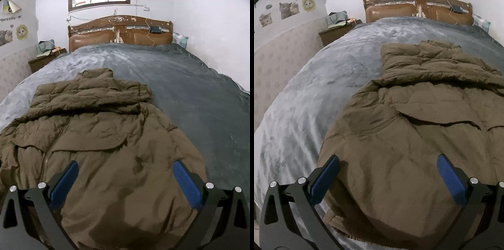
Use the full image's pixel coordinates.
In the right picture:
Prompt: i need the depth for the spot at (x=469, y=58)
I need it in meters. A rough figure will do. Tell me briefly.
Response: The range from the camera to the spot at (x=469, y=58) is 0.25 m.

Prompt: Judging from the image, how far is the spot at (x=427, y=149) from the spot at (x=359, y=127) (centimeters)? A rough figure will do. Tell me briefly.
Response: Straight-line distance, the spot at (x=427, y=149) to the spot at (x=359, y=127): 10 cm.

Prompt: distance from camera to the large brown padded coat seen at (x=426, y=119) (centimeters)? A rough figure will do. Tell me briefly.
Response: From the lens, the large brown padded coat seen at (x=426, y=119) is about 17 cm away.

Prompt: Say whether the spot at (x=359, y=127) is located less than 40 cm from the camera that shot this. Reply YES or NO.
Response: YES

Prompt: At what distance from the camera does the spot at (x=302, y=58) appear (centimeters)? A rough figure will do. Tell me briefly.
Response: Seen from the camera, the spot at (x=302, y=58) lies at a depth of 120 cm.

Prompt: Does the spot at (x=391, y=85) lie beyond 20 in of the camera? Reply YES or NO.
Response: NO

